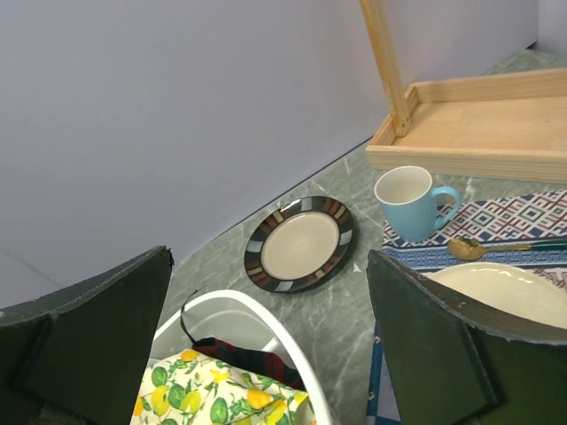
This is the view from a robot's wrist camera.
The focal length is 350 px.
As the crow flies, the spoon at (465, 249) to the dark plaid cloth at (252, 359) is 33 cm.
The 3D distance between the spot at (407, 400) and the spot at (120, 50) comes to 64 cm.
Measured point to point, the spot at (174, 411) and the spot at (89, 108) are 51 cm apart.
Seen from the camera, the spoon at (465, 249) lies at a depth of 49 cm.
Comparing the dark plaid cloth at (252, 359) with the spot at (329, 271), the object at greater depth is the spot at (329, 271).
